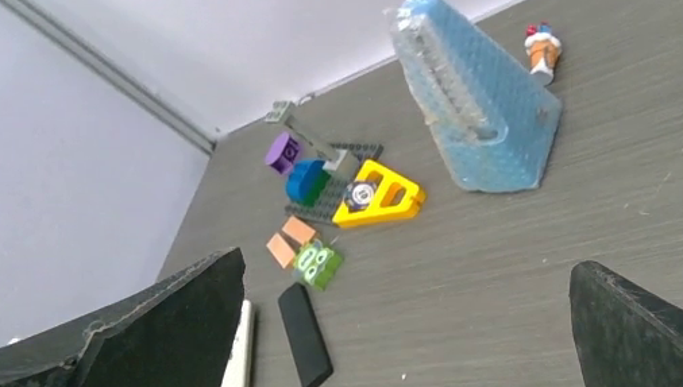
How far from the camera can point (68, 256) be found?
3.317ft

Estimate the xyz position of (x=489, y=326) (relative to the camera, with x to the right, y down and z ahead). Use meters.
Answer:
(0.135, 0.122, 0.517)

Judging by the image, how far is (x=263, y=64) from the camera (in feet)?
3.434

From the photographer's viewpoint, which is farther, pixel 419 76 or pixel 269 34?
pixel 269 34

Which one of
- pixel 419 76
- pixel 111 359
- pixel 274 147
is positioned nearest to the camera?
pixel 111 359

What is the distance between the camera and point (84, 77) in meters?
1.108

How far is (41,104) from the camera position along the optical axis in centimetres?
103.9

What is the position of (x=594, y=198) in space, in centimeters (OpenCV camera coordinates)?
(23.3, 0.5, 51.3)

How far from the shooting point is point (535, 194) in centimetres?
56.5

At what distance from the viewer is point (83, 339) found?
0.310ft

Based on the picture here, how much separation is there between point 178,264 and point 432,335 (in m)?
0.587

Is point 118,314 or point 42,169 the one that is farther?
point 42,169

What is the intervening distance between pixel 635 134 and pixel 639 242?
118 millimetres

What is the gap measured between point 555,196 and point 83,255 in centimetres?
80.2

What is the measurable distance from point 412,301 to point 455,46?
260 millimetres

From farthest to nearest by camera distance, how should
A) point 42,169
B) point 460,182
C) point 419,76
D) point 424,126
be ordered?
point 42,169 > point 424,126 > point 460,182 > point 419,76

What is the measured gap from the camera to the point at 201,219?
1.059m

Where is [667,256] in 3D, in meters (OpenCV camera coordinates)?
(0.259, 0.050, 0.434)

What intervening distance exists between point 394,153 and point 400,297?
0.225m

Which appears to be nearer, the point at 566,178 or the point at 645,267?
the point at 645,267

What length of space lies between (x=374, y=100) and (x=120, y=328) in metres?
0.805

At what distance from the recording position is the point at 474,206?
0.613 m

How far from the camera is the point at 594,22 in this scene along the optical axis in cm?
64.7
